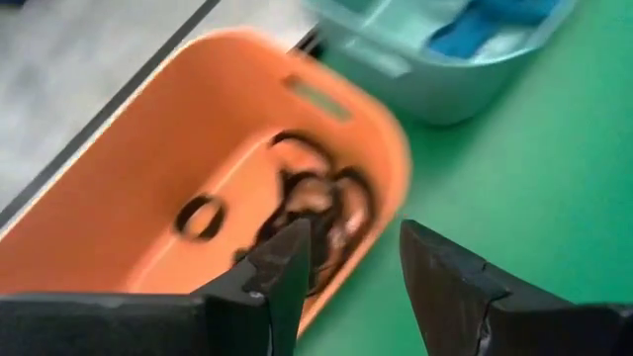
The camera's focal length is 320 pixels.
Q1. Distance of pixel (354,216) from the lens?
A1. 11.1 in.

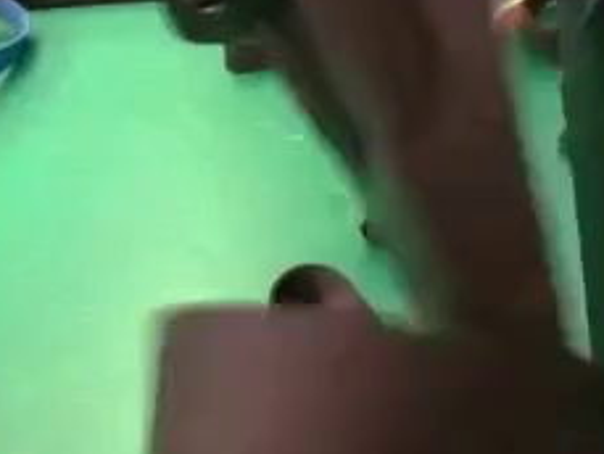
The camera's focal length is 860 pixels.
Q2. Distance of pixel (460,320) from the lens?
A2. 3.0 in.

